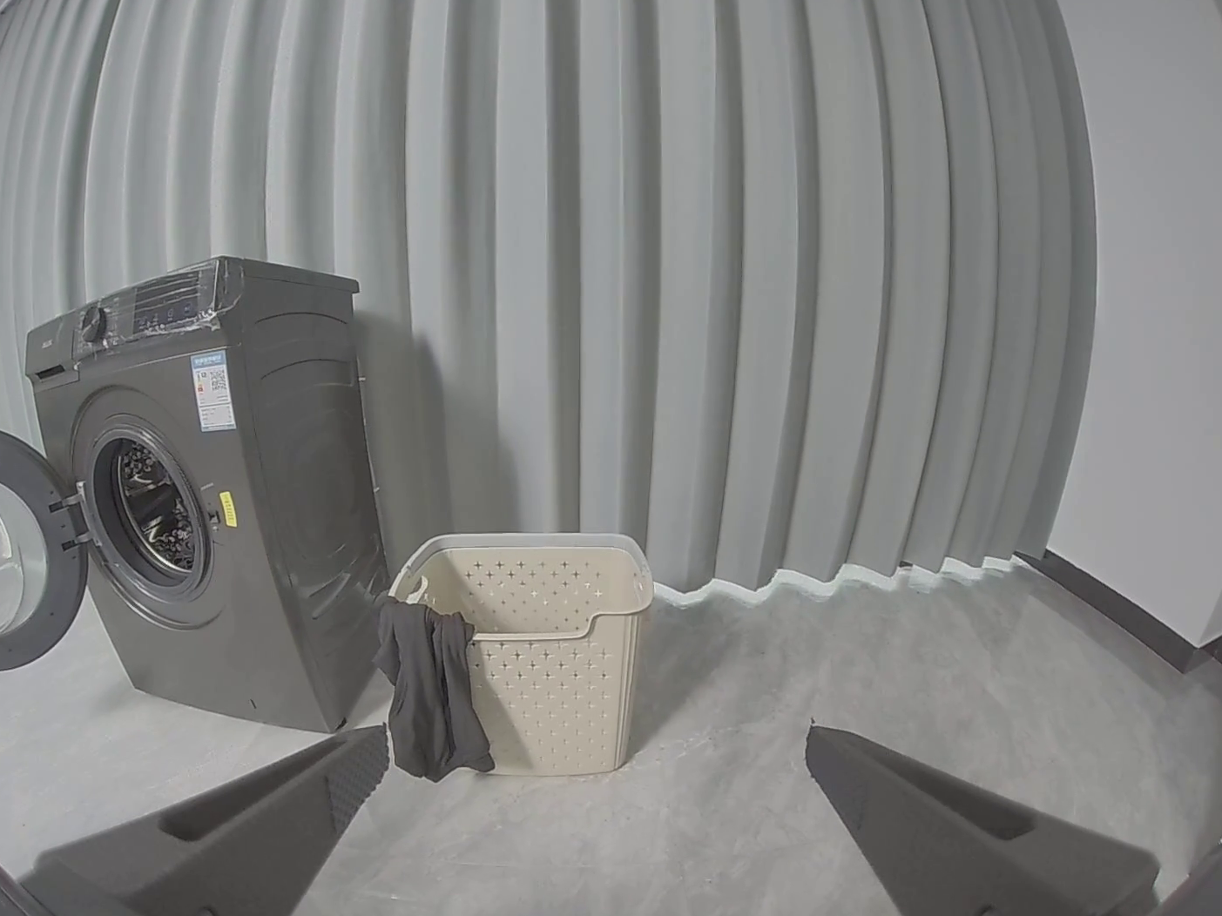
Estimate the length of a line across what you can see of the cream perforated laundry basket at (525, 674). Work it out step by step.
Physical size ≈ 42.6 cm
Edges: (525, 535), (525, 775)
Size in the image = 775 − 535 = 240 px
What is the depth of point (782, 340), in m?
1.036
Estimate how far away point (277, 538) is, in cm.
62.3
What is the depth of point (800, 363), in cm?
106.3
